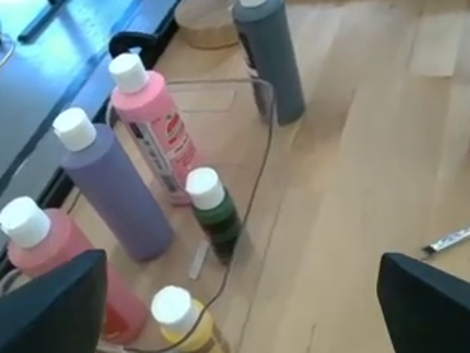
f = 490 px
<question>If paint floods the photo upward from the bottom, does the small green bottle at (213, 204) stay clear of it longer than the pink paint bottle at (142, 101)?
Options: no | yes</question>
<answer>no</answer>
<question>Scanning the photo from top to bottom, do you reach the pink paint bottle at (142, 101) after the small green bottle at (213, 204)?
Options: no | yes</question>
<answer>no</answer>
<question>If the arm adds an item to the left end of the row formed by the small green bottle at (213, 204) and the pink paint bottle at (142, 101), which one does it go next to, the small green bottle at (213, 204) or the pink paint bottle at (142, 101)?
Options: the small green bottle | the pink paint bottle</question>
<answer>the pink paint bottle</answer>
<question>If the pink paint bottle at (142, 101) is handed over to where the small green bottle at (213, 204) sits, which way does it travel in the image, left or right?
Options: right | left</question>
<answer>right</answer>
